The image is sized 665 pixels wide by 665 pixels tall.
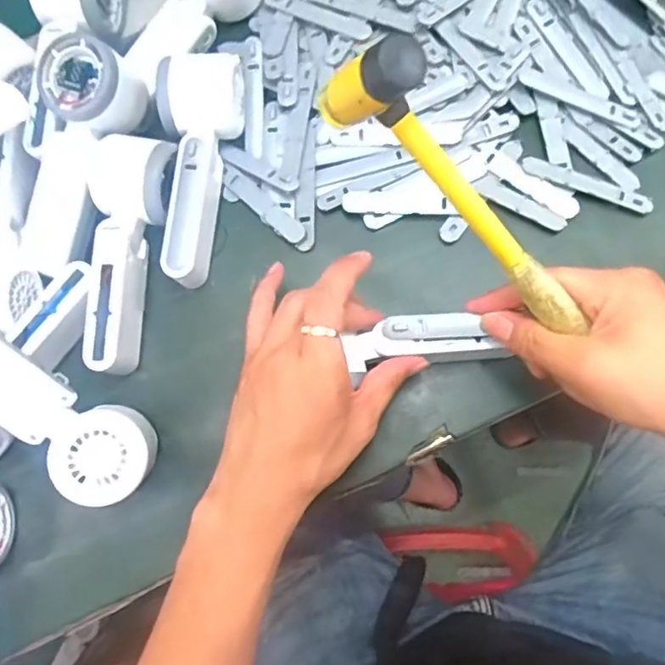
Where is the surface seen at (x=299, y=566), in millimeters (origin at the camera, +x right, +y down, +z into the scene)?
(-32, 227, 565)

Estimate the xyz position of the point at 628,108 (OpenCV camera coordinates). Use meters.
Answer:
(0.217, -0.164, 0.426)

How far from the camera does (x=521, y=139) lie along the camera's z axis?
17.03 inches

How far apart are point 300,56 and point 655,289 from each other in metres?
0.307

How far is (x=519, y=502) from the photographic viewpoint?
1076 millimetres

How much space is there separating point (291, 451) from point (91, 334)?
0.168 metres

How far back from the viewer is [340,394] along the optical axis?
316 mm

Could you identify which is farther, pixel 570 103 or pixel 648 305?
pixel 570 103

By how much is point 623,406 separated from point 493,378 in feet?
0.342

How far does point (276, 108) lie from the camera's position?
43.9 cm

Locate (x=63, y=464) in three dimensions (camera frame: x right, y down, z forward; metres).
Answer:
(-0.163, 0.080, 0.351)

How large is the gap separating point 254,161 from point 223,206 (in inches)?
1.62

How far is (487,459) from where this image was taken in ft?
3.563

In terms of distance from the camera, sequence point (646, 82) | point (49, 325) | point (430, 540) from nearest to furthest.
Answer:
point (49, 325) → point (646, 82) → point (430, 540)

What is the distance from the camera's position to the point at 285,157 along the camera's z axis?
0.433 metres

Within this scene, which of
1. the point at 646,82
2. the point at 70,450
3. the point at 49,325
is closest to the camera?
the point at 70,450

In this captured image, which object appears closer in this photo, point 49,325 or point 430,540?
point 49,325

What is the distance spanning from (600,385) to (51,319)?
1.125ft

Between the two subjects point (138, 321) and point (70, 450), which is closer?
point (70, 450)

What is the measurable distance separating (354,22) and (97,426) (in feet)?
1.137

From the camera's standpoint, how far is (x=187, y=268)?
0.398 meters

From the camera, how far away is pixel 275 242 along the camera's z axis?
0.429 metres

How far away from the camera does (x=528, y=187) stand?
41.9 cm
